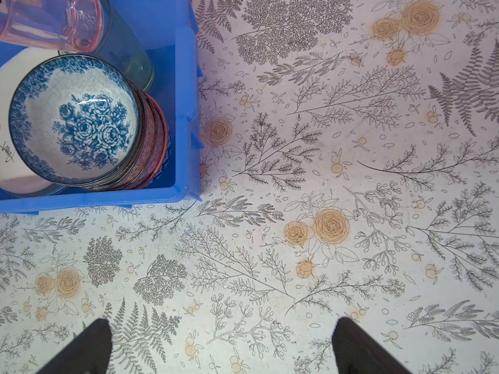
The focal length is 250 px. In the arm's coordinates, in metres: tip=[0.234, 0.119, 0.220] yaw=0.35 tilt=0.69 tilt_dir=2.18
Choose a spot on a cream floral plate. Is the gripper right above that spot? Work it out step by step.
Cream floral plate: at (3, 166)
Going straight down, the gripper lands at: (256, 274)
Error right in the image ≈ -0.353 m
Error up in the image ≈ 0.136 m
Image right, in the arm's axes = (cos(yaw), sin(yaw)) = (cos(0.35), sin(0.35)) = (0.939, 0.343)
Image up, in the arm's axes = (-sin(yaw), cos(yaw)) = (-0.343, 0.939)
Move = error right · image right + error up · image up = -0.353 · (0.939, 0.343) + 0.136 · (-0.343, 0.939) = (-0.378, 0.007) m
Goal = tip + move = (0.234, 0.119) + (-0.378, 0.007) = (-0.144, 0.126) m
Length of the move = √((-0.378)² + 0.007²) = 0.378 m
Lined up (within 0.02 m)? 0.378 ≥ 0.02, so no
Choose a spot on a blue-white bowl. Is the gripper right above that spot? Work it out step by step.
Blue-white bowl: at (74, 111)
Going straight down, the gripper lands at: (256, 274)
Error right in the image ≈ -0.185 m
Error up in the image ≈ 0.165 m
Image right, in the arm's axes = (cos(yaw), sin(yaw)) = (cos(0.35), sin(0.35)) = (0.939, 0.343)
Image up, in the arm's axes = (-sin(yaw), cos(yaw)) = (-0.343, 0.939)
Move = error right · image right + error up · image up = -0.185 · (0.939, 0.343) + 0.165 · (-0.343, 0.939) = (-0.230, 0.091) m
Goal = tip + move = (0.234, 0.119) + (-0.230, 0.091) = (0.004, 0.210) m
Length of the move = √((-0.230)² + 0.091²) = 0.247 m
Lined up (within 0.02 m)? 0.247 ≥ 0.02, so no
